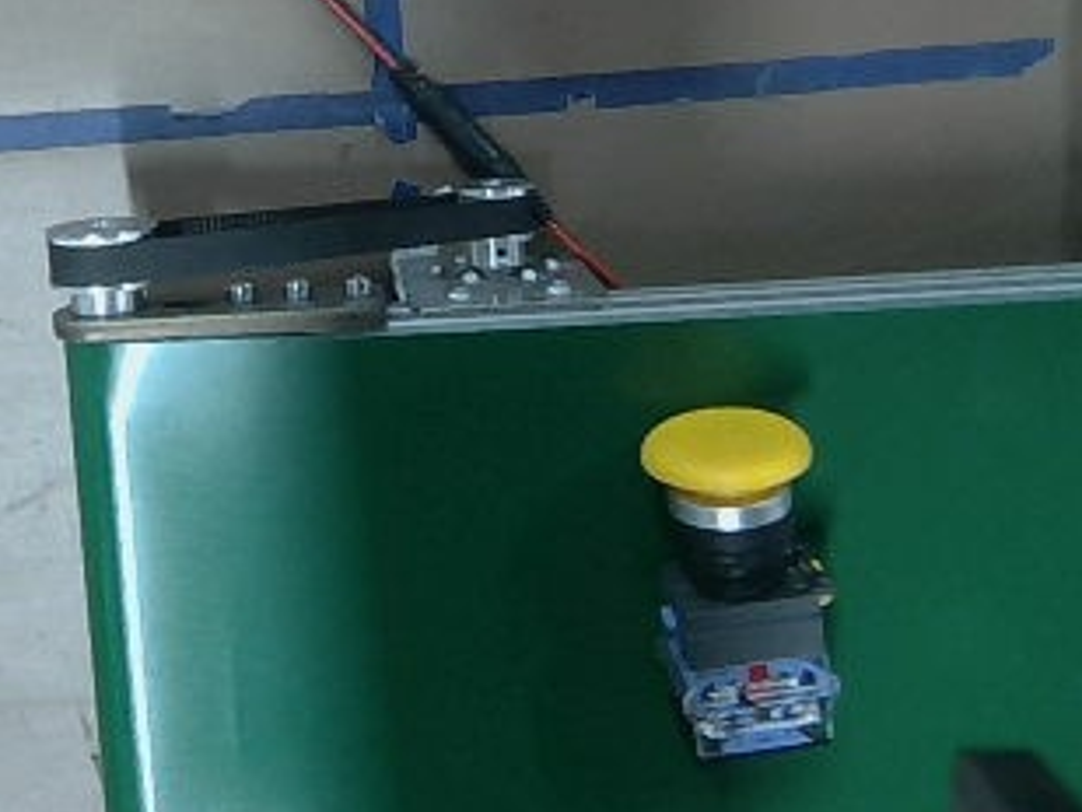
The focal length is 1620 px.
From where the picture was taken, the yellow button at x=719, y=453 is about 38.7 cm away.
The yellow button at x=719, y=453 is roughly 2.4 cm across.
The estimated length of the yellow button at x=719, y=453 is 3.9 cm.
